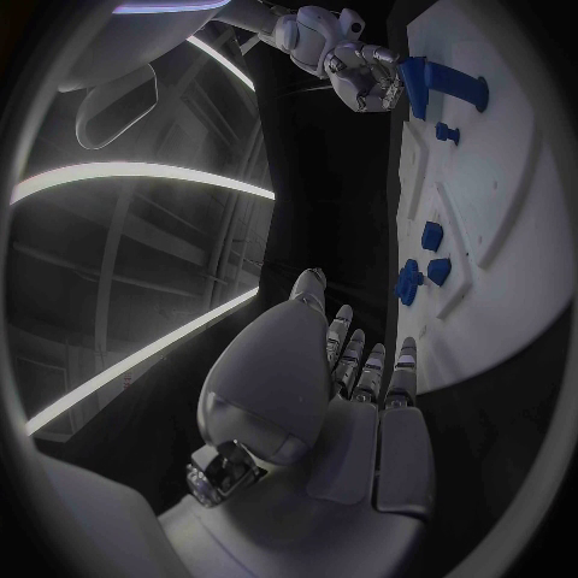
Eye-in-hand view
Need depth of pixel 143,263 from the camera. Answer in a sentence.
Looking through the camera, pixel 143,263 is about 1.518 m away.
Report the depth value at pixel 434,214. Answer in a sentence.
From the lens, pixel 434,214 is about 0.133 m away.
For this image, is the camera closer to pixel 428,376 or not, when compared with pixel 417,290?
Yes.
